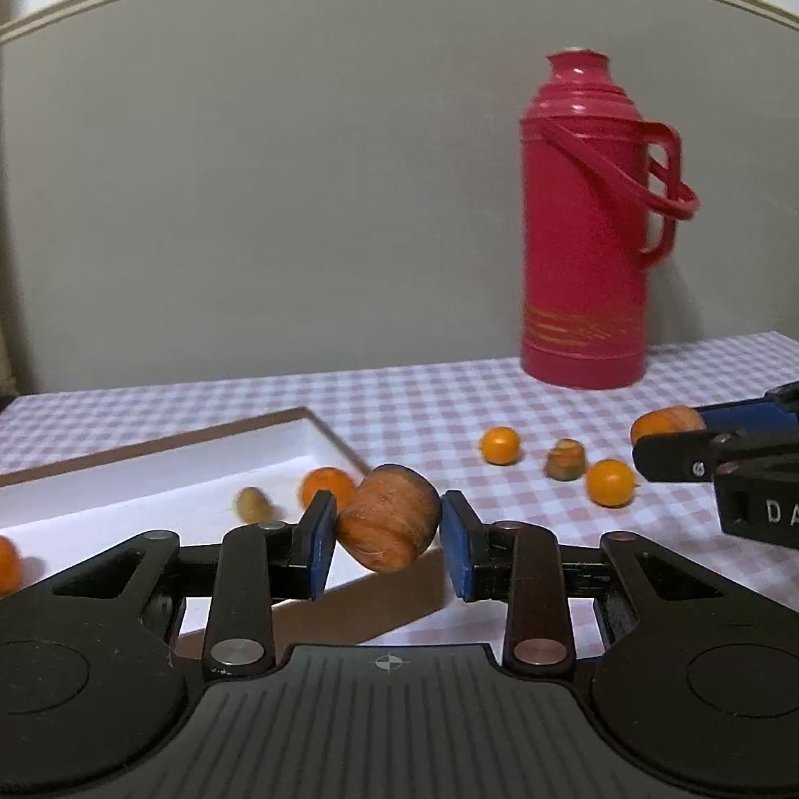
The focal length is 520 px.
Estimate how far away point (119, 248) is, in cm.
59.7
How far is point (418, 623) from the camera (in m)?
0.254
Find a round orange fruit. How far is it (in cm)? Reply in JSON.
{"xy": [322, 476], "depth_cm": 33.6}
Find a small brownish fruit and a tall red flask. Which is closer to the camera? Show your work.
Small brownish fruit: pixel (387, 526), depth ≈ 13.5 cm
Tall red flask: pixel (587, 142), depth ≈ 44.1 cm
Comparison: 13.5 < 44.1
Answer: small brownish fruit
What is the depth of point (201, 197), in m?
0.585
